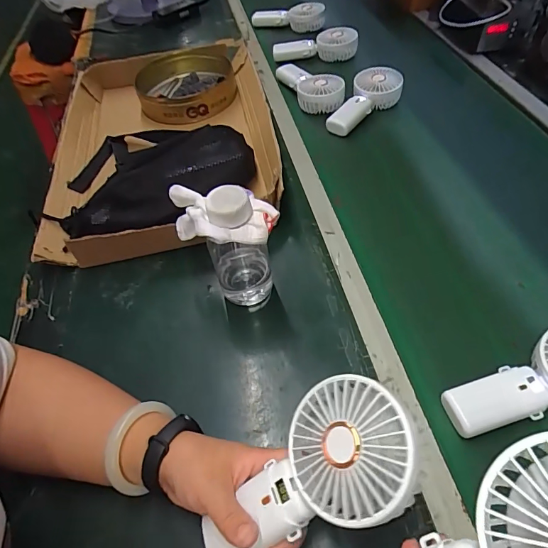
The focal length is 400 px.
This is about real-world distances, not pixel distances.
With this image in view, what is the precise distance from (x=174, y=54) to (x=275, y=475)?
0.766 m

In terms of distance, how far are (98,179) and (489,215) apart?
0.608 meters

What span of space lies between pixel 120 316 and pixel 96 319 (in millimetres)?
29

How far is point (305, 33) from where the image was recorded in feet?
3.120

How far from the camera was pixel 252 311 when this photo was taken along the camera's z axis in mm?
477

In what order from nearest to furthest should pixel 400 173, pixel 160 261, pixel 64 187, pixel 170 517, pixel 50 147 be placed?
pixel 170 517 → pixel 160 261 → pixel 64 187 → pixel 400 173 → pixel 50 147

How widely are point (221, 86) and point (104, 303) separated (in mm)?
441

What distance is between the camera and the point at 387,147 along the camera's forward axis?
699 mm

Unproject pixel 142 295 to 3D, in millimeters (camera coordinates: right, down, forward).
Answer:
(-167, 27, 503)

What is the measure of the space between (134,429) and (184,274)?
22.4 centimetres

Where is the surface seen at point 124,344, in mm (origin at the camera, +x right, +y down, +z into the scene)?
(-172, 81, 456)

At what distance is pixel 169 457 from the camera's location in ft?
1.030

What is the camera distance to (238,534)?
0.869 feet

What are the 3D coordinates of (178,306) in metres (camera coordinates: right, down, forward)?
(-0.118, 0.040, 0.492)

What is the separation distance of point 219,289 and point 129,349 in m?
0.126

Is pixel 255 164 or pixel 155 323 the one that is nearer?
pixel 155 323

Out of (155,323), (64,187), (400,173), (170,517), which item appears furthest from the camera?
(400,173)

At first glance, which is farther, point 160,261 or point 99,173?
point 99,173

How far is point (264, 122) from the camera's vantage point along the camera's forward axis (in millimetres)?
699

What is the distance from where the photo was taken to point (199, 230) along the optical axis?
1.270 feet

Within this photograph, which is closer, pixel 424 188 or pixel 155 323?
pixel 155 323

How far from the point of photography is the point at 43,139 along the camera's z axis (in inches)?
54.37

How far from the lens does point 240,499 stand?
29.1cm
